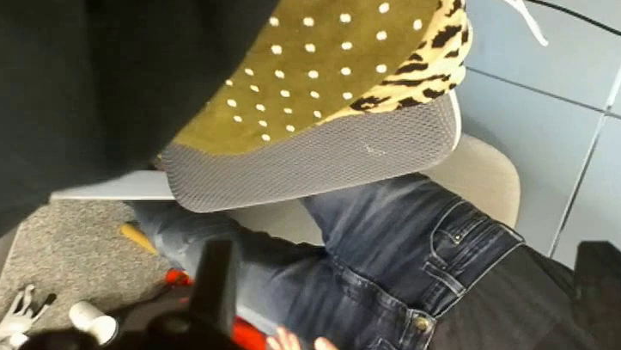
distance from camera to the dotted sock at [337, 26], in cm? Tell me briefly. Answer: 24.9 cm.
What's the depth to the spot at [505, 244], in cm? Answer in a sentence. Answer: It's about 94.0 cm away.
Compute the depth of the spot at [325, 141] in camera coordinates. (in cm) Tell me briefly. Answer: 42.8 cm or so.
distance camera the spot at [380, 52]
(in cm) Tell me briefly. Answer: Roughly 25.8 cm from the viewpoint.
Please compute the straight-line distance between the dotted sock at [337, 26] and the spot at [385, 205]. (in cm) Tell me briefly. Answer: 78.8 cm or so.
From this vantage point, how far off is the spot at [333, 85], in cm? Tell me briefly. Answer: Looks like 27.6 cm.
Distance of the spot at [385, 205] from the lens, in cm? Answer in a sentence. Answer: The spot at [385, 205] sits about 102.1 cm away.
